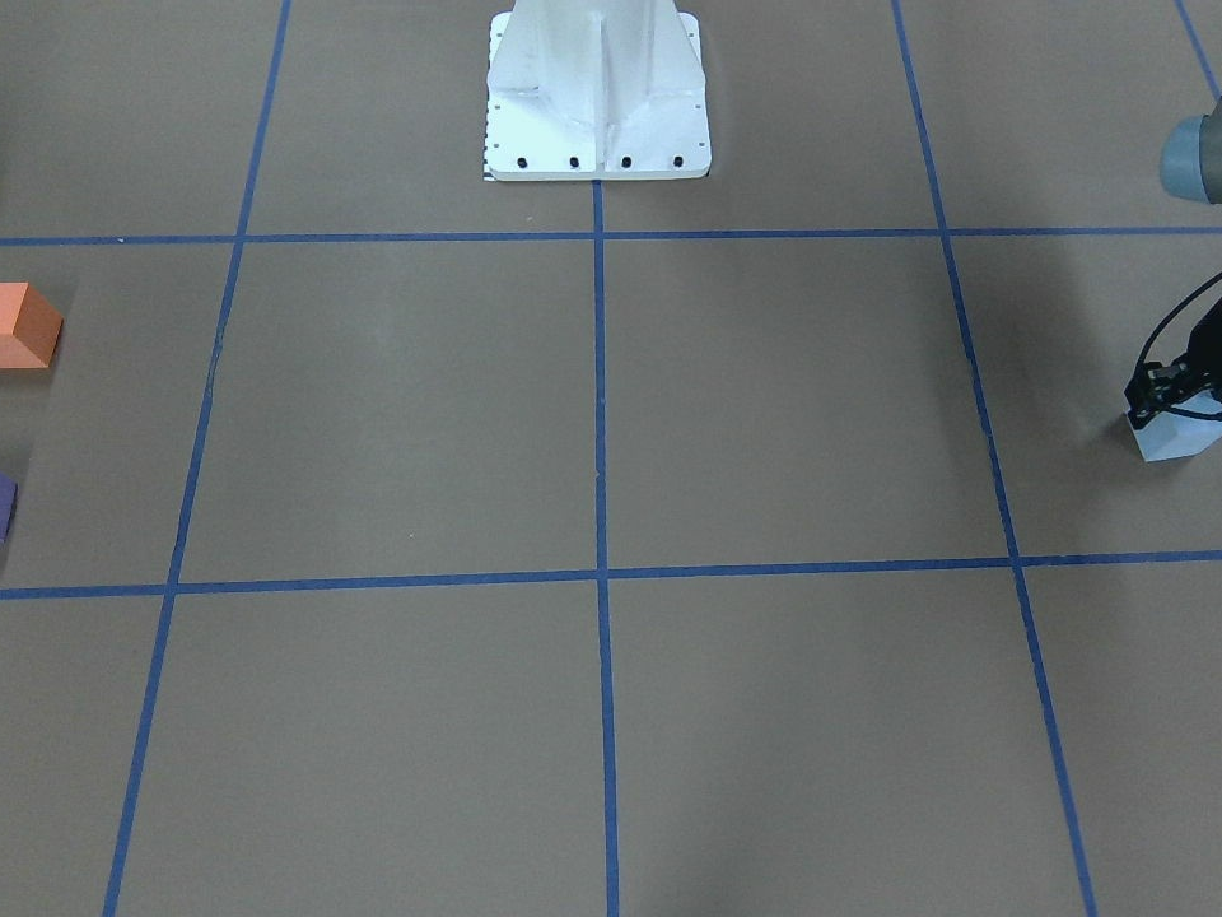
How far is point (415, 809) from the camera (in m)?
0.744
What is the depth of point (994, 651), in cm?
82.1
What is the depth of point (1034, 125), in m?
1.104
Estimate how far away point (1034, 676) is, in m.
0.812
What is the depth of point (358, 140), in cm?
103.7
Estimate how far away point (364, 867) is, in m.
0.723
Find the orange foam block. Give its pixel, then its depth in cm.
(4, 325), 84.4 cm
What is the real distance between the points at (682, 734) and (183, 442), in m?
0.566
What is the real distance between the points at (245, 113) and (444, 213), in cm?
28.4
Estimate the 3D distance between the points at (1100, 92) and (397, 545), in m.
1.027
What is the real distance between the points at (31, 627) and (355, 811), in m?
0.344
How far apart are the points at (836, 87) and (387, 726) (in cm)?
91.6
